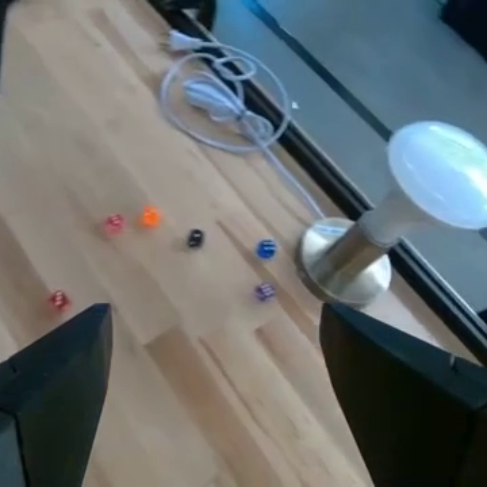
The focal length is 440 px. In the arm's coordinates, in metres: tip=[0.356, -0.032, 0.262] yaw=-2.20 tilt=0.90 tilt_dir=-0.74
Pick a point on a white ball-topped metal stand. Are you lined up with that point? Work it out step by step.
White ball-topped metal stand: at (405, 203)
Spot straight below the gripper: (149, 444)
Offset right in the image ≈ 0.174 m
Offset up in the image ≈ 0.153 m
Image right, in the arm's axes = (cos(yaw), sin(yaw)) = (cos(-2.20), sin(-2.20)) = (-0.589, -0.808)
Image up, in the arm's axes = (-sin(yaw), cos(yaw)) = (0.808, -0.589)
Move = offset right · image right + offset up · image up = 0.174 · (-0.589, -0.808) + 0.153 · (0.808, -0.589) = (0.021, -0.231) m
Goal = tip + move = (0.356, -0.032) + (0.021, -0.231) = (0.377, -0.263) m
Distance to move = √(0.021² + (-0.231)²) = 0.232 m
Lined up (within 0.02 m)? 0.232 ≥ 0.02, so no
